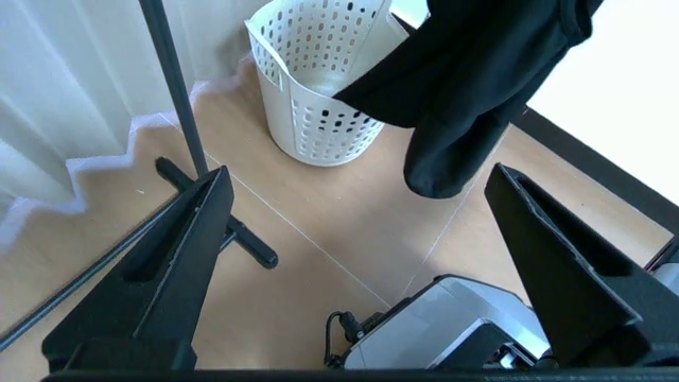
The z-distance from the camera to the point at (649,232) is 112.4 centimeters.
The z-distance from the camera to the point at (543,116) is 117.5 centimeters.
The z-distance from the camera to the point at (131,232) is 83.2 centimeters.
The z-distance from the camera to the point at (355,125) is 80.0 centimeters.
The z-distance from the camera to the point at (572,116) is 111.8 centimeters.
